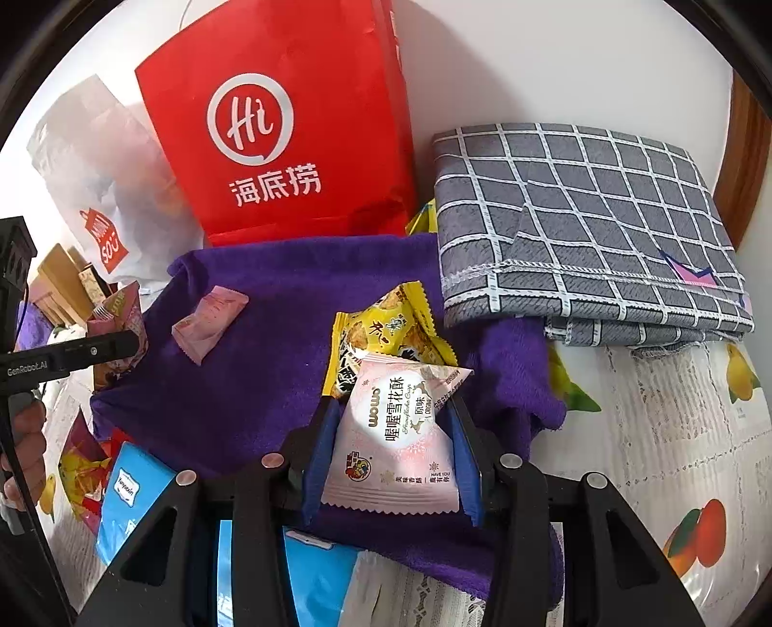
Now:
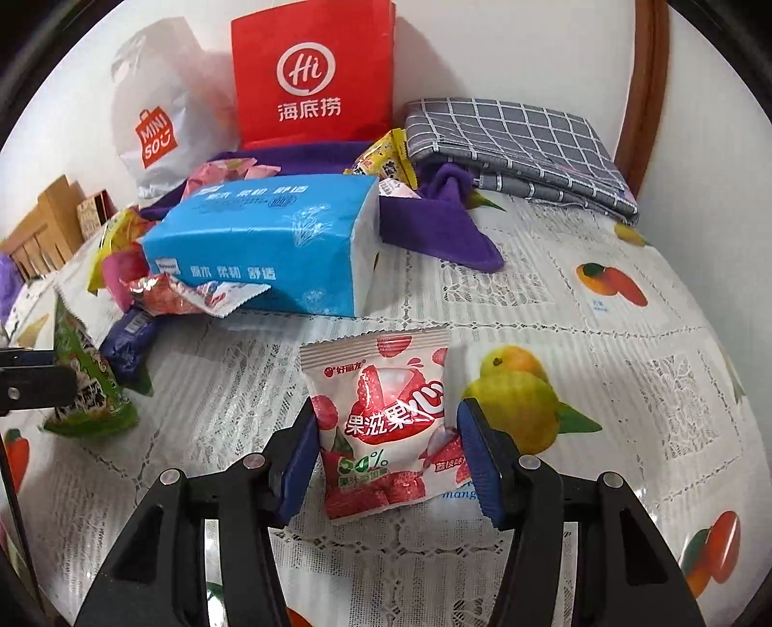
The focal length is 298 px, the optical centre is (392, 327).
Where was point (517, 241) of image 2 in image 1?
hidden
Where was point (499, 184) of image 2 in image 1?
[596, 338]
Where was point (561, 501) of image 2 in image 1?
on the gripper
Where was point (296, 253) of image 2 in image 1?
out of view
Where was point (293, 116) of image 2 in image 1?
[254, 198]
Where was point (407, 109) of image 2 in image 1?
[437, 152]
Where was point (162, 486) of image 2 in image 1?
on the gripper
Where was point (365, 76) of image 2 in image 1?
[348, 118]
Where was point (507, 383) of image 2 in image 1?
out of view
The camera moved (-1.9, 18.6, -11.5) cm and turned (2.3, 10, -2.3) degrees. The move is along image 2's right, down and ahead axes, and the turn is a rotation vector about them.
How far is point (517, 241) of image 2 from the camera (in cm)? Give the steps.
In image 1: hidden, so can't triangulate
Estimated depth: about 23.9 cm
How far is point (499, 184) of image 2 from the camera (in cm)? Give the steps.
In image 1: (596, 338)
Lens distortion: too large to triangulate
Estimated depth: about 30.1 cm
